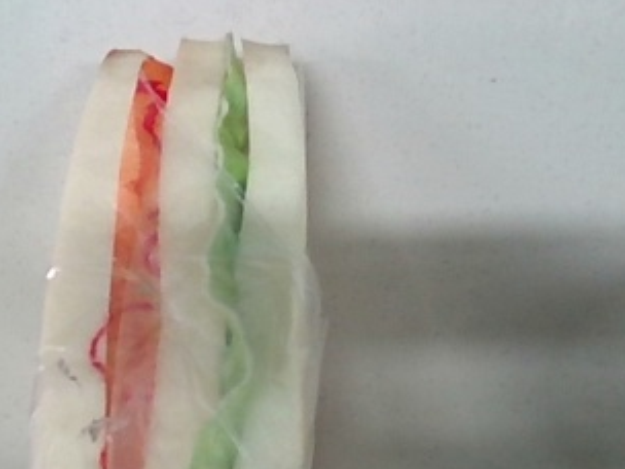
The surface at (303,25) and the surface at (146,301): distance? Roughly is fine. Approx. 4in
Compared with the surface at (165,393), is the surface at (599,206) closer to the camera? No
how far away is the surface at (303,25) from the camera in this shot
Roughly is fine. Approx. 8in
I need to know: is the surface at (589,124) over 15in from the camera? No
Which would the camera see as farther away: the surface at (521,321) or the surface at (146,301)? The surface at (521,321)
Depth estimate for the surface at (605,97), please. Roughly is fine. Approx. 8in
